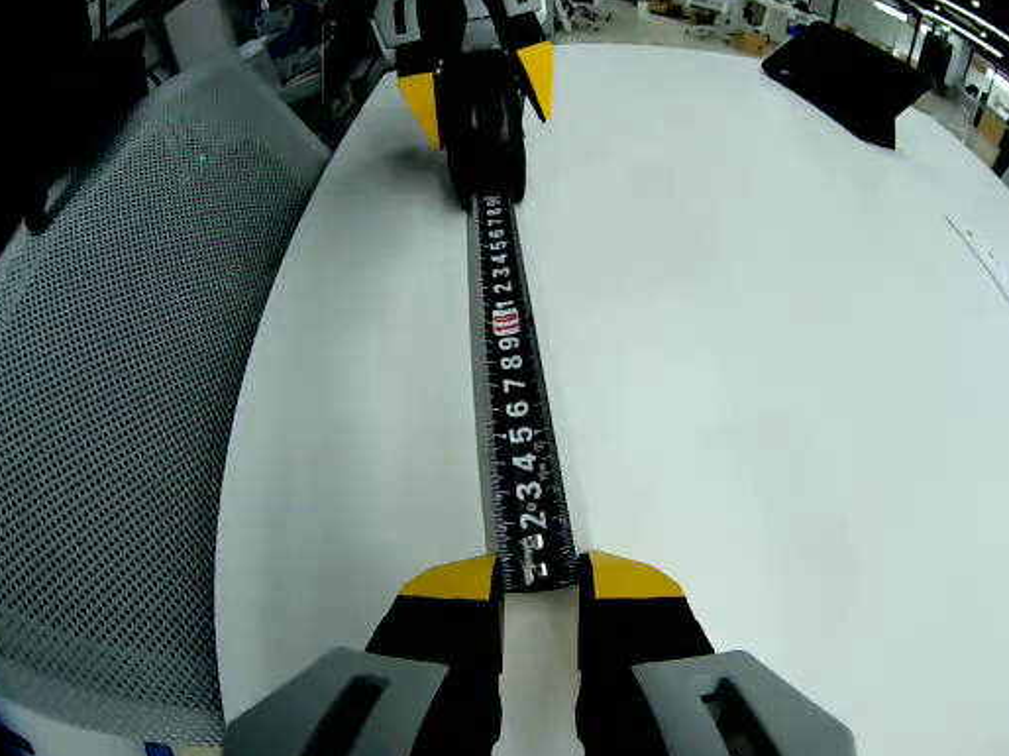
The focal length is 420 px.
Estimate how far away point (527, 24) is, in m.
0.187
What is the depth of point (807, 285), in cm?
18.8
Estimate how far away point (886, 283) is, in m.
0.190
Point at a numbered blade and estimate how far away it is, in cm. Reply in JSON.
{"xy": [534, 548], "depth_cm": 11.4}
